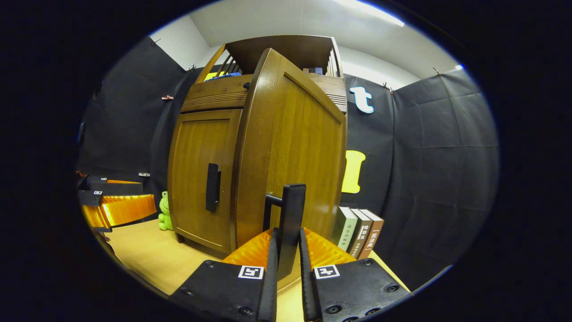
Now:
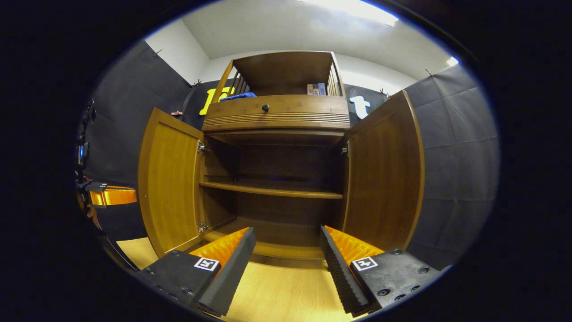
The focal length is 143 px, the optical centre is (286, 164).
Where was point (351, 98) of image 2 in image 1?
[351, 88]
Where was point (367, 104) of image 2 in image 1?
[368, 96]
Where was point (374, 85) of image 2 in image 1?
[377, 78]
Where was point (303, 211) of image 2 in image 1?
hidden
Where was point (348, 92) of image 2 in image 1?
[349, 82]
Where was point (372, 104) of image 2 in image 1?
[374, 97]
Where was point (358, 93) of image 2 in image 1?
[359, 84]
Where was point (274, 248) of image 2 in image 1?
hidden
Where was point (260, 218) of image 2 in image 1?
hidden
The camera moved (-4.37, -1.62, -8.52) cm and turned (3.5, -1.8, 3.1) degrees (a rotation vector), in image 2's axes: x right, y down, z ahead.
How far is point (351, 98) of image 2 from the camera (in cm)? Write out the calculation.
Match in image 1: (351, 88)
Lens distortion: too large to triangulate
Estimated depth ≈ 104.4 cm
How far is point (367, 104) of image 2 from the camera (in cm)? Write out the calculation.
Match in image 1: (368, 96)
Lens distortion: too large to triangulate
Estimated depth ≈ 103.0 cm
